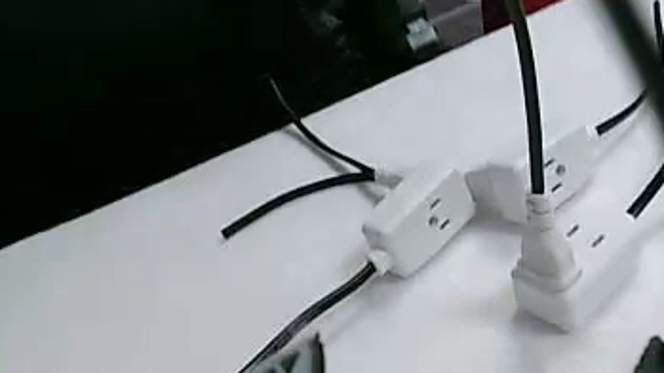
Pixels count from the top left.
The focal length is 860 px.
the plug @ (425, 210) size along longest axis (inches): 2
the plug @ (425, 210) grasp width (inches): 1
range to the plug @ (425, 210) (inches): 13
